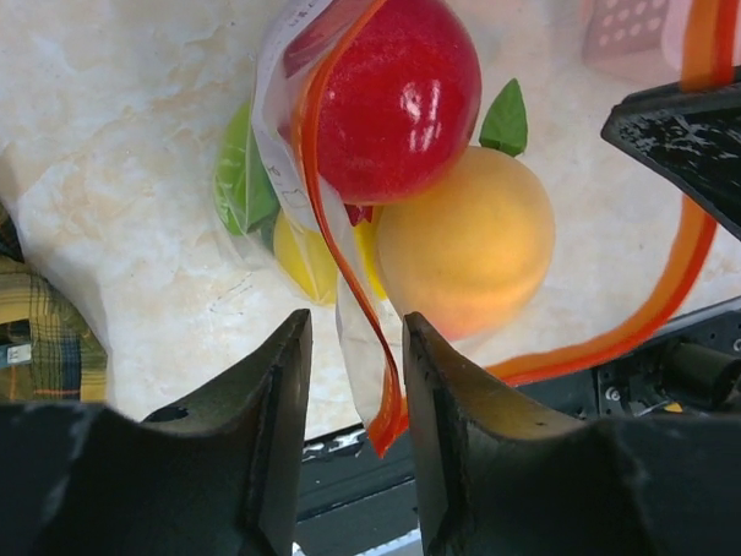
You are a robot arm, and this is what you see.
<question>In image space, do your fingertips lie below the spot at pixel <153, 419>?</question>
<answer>No.</answer>
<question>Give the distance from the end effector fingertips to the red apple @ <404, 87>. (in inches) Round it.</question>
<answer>Straight-line range from the fingertips to the red apple @ <404, 87>: 3 in.</answer>
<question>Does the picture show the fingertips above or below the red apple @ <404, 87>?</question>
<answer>In the picture, the fingertips are below the red apple @ <404, 87>.</answer>
